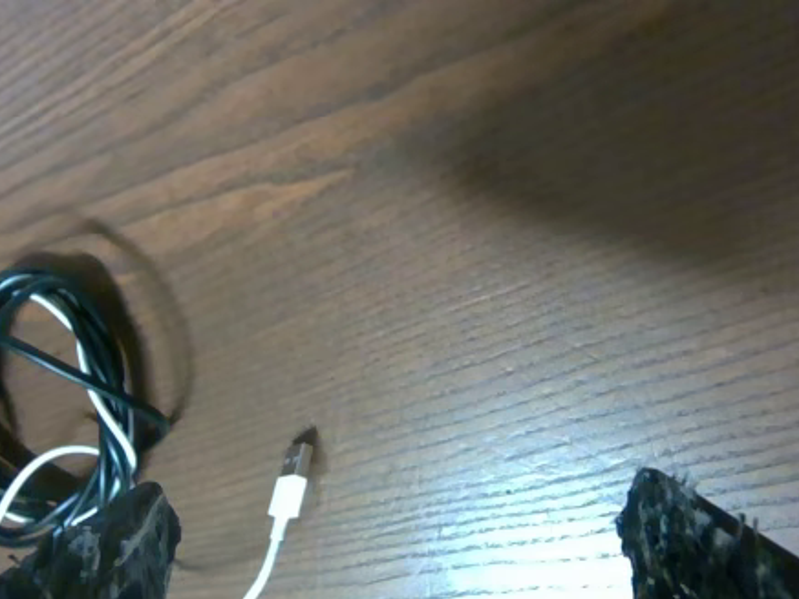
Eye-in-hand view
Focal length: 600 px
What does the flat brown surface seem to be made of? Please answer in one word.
Wood
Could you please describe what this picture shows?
A coil of dark and white cables and a white cable with a metal-tipped connector lie on a brown wood-grain surface, with the dark, worn tips of a gripper at the bottom corners.
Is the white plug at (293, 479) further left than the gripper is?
yes
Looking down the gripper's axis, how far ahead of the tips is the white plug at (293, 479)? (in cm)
10.4 centimetres from the fingertips.
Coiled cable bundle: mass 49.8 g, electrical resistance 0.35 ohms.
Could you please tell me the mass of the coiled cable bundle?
The mass of the coiled cable bundle is 49.8 g.
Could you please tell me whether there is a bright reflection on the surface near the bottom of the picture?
Yes, there is a bright reflection on the surface near the bottom.
